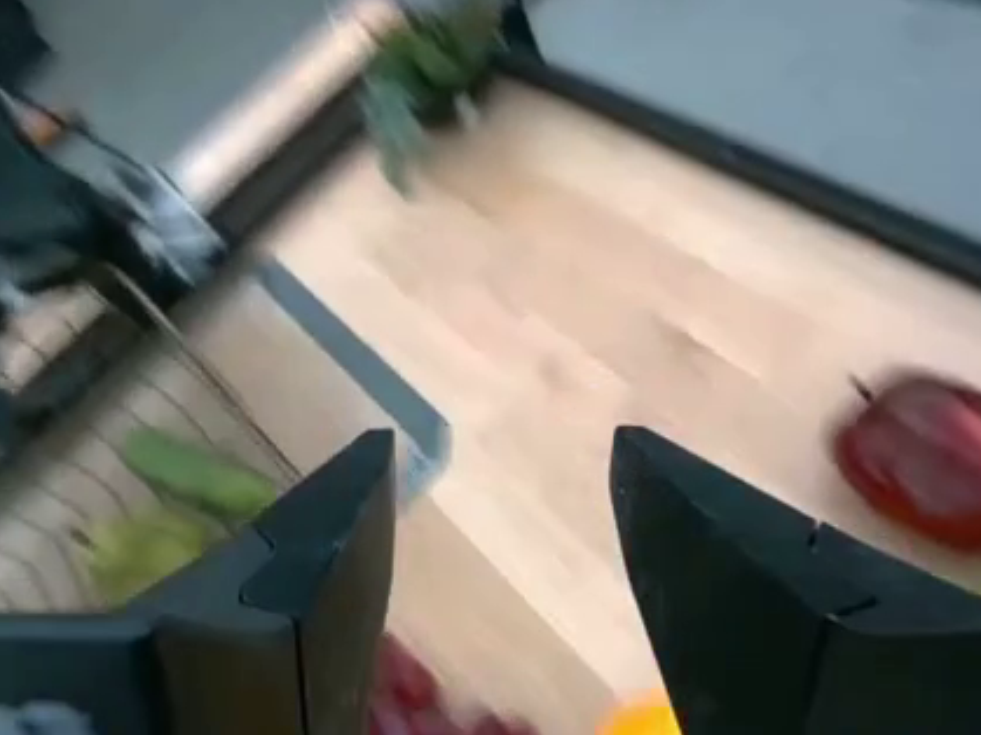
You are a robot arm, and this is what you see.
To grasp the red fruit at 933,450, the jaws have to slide right.
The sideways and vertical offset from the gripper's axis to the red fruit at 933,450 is 0.21m right and 0.11m down.
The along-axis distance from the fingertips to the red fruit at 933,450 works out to 0.19m.
